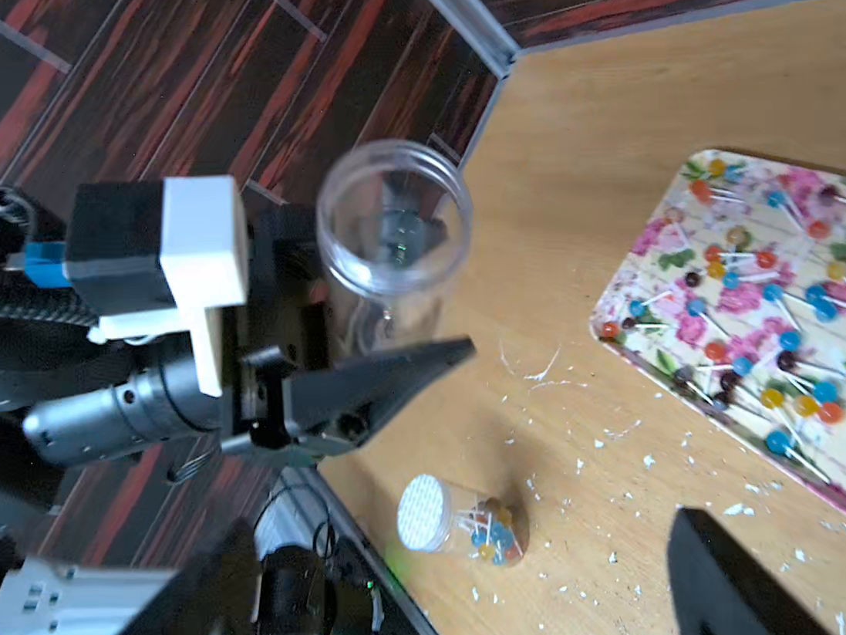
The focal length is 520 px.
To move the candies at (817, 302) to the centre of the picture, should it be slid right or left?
left
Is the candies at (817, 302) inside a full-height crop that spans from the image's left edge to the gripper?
no
